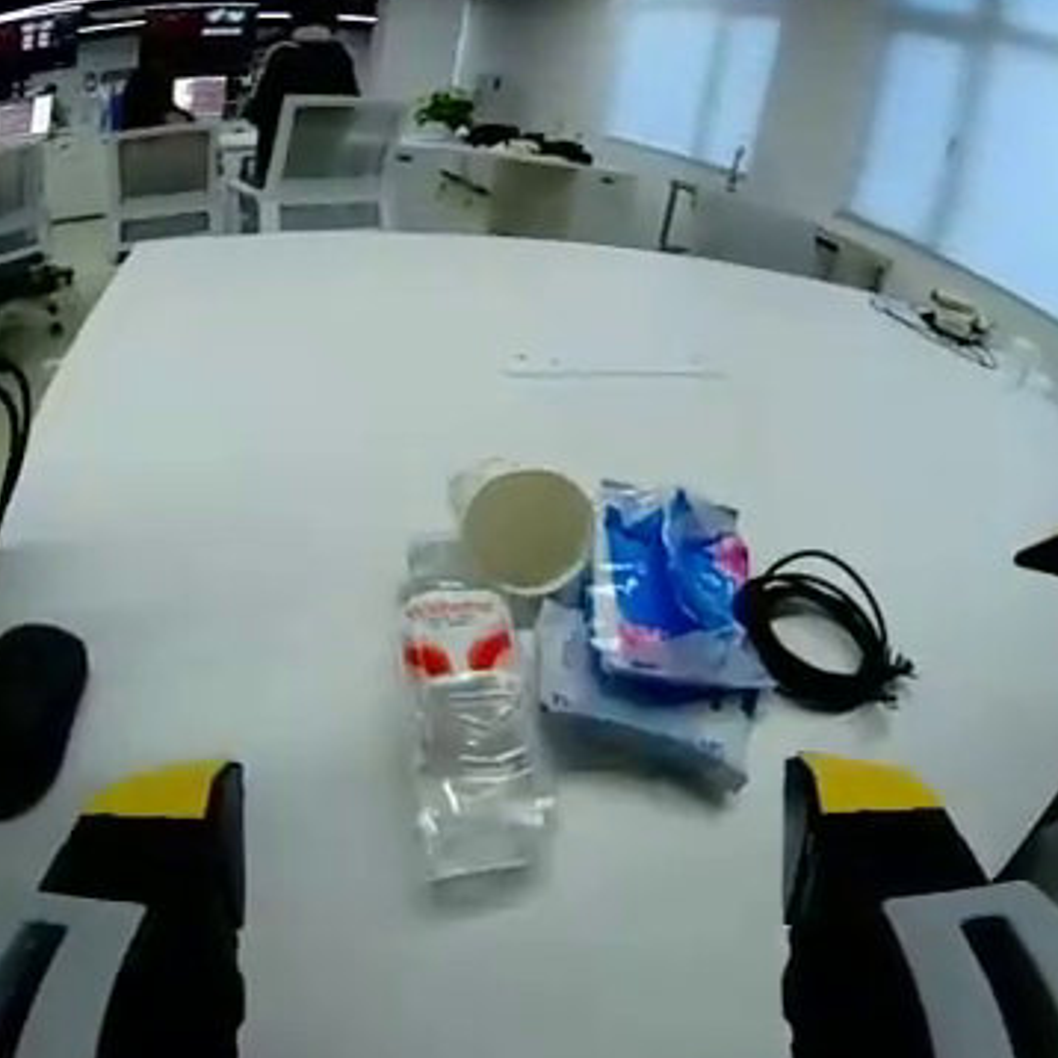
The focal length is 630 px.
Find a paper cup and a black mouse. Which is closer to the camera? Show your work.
Paper cup: at (527, 521), depth: about 31.6 cm
Black mouse: at (19, 693), depth: about 20.5 cm
Compare the depths: 20.5 < 31.6
Closer: black mouse
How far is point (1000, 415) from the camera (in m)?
0.891
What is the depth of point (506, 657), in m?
0.246
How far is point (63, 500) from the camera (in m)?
0.345
